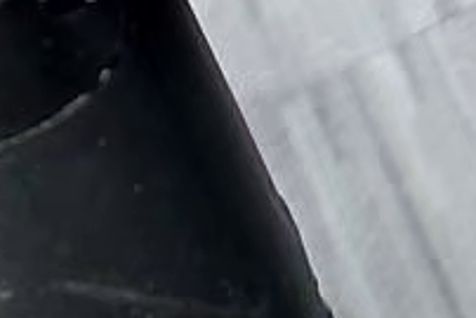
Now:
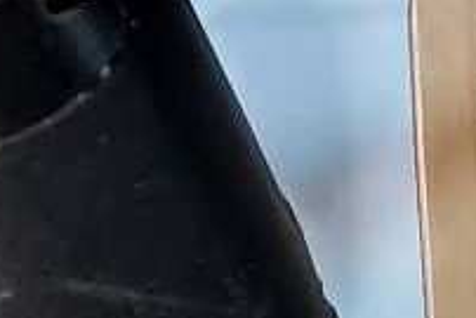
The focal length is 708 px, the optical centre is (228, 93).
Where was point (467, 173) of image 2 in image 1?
out of view
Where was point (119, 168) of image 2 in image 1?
on the gripper
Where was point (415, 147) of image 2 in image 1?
out of view
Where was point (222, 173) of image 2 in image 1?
on the gripper
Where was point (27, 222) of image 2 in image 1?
on the gripper
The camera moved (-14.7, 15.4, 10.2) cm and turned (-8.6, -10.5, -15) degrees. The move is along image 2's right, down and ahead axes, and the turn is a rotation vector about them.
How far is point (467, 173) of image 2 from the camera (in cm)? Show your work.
In image 1: out of view, so can't triangulate
Depth by eye ≈ 56.6 cm
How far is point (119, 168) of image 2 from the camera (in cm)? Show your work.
In image 1: it moves with the camera, so can't triangulate
Depth by eye ≈ 6.3 cm
